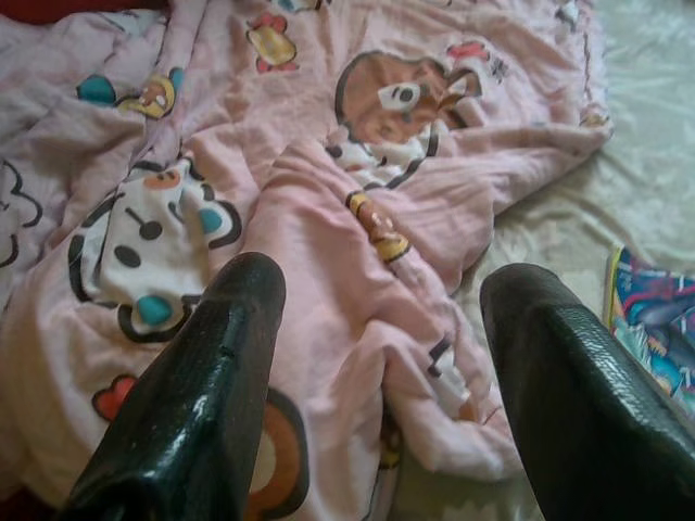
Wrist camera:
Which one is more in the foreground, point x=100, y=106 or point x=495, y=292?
point x=495, y=292
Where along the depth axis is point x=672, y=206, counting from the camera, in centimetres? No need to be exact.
53cm
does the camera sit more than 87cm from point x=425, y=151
no
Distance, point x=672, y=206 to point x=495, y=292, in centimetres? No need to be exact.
57cm
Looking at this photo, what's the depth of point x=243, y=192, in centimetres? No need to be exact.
43cm
